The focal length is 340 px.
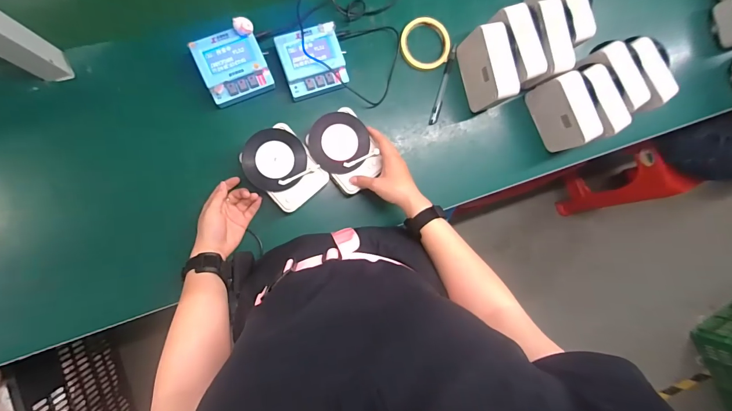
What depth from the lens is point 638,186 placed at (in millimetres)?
1160

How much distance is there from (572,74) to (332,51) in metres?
0.407

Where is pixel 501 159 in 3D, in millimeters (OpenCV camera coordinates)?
(275, -94, 683)

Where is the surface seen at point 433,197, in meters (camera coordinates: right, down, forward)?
(0.132, -0.017, 0.662)

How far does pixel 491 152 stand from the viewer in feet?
2.214

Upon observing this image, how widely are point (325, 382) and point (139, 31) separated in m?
0.896

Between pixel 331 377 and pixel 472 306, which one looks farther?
pixel 472 306

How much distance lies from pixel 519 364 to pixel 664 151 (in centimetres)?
112.5

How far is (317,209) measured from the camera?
616 mm

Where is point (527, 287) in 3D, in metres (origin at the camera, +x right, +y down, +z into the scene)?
(0.782, 0.397, 1.625)

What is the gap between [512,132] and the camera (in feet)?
2.211

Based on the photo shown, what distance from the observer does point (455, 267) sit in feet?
1.496

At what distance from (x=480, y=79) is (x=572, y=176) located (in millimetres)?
990

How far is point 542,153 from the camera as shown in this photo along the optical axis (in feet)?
2.219

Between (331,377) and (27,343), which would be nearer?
(331,377)

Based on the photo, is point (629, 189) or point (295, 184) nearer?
point (295, 184)

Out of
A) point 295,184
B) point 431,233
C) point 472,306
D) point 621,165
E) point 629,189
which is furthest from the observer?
point 621,165

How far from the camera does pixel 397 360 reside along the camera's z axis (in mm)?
221

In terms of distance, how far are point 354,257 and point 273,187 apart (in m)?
0.206

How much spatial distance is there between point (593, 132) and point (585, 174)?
1.227 metres

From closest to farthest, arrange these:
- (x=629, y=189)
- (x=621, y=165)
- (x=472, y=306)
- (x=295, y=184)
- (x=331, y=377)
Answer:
(x=331, y=377)
(x=472, y=306)
(x=295, y=184)
(x=629, y=189)
(x=621, y=165)

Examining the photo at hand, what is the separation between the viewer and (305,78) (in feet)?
1.849

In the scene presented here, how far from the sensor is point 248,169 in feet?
1.769
